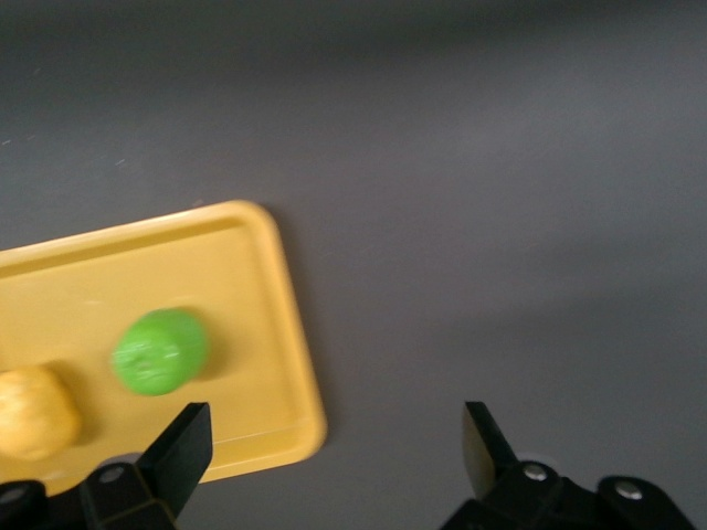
3D dist the tray at x=134, y=266 to the potato at x=33, y=412: 15.2 centimetres.
depth at the apple at x=160, y=351: 36.1 centimetres.
distance the apple at x=160, y=351 to the surface at x=88, y=162: 19.3 centimetres.
